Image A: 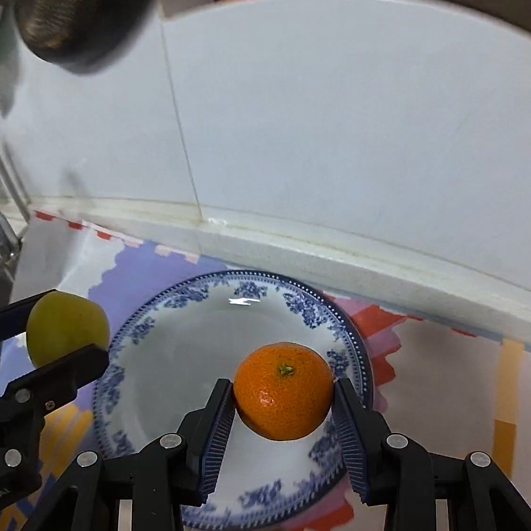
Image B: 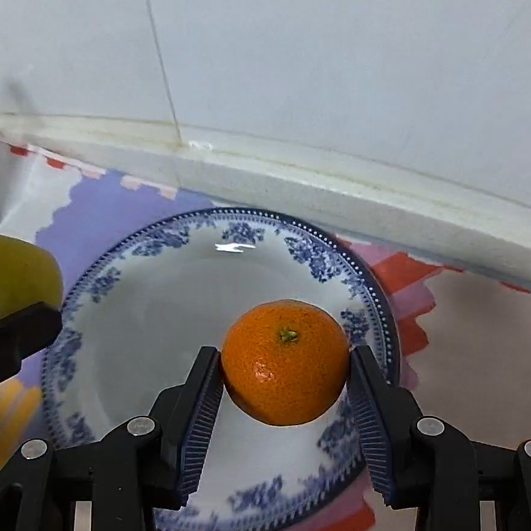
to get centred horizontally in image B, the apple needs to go right.
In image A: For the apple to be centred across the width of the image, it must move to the right.
